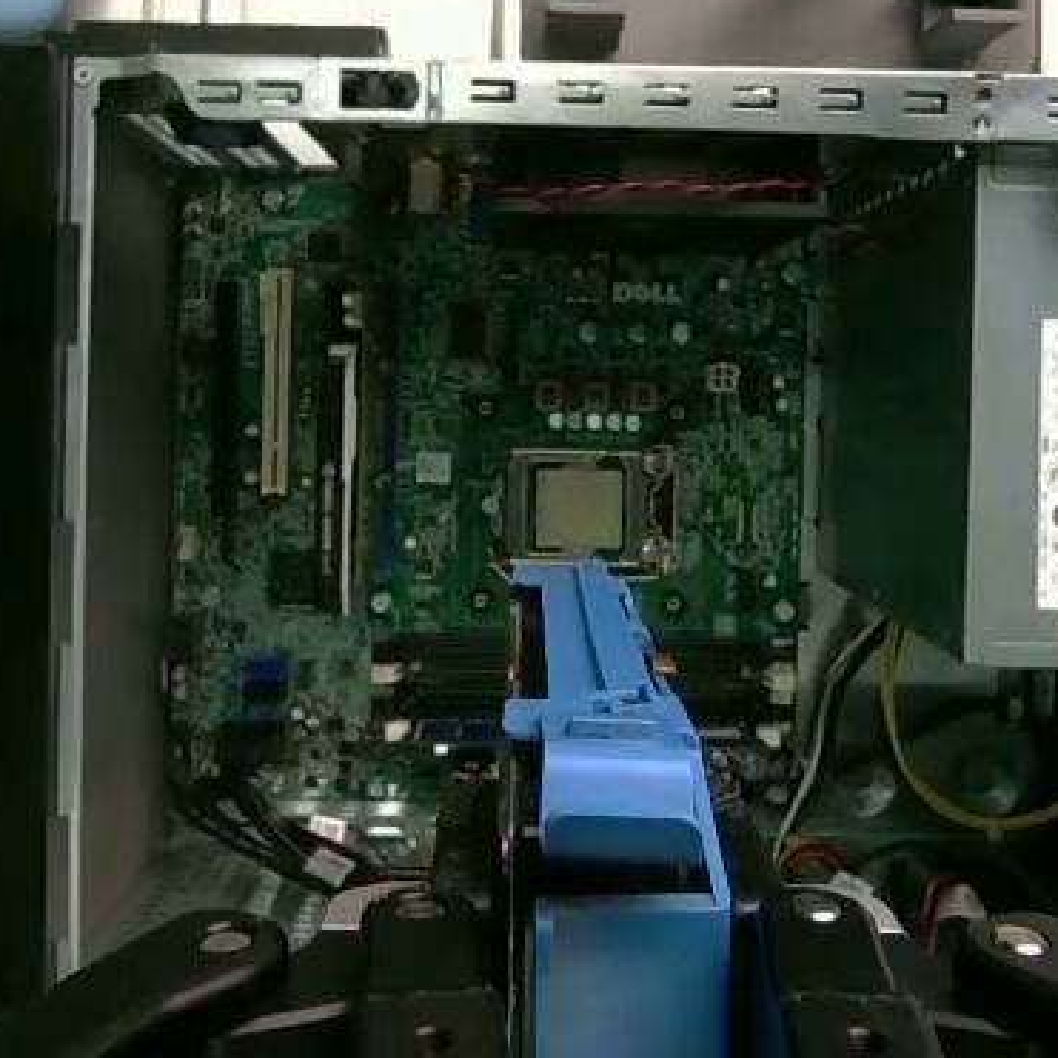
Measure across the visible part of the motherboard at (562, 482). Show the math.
Physical size ≈ 24.3 cm
Edge pixels: (178, 470), (802, 490)
Size in pixels = √((802 − 178)² + (490 − 470)²) = 624 px
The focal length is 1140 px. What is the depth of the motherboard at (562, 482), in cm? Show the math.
Depth = focal length × physical size ÷ size in pixels = 1140 × 24.3 ÷ 624 = 44.4 cm
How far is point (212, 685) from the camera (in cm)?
43.7
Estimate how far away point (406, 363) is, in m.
0.44
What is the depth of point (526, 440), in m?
0.44
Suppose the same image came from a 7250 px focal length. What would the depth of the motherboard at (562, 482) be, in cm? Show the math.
Depth = focal length × physical size ÷ size in pixels = 7250 × 24.3 ÷ 624 = 282.3 cm
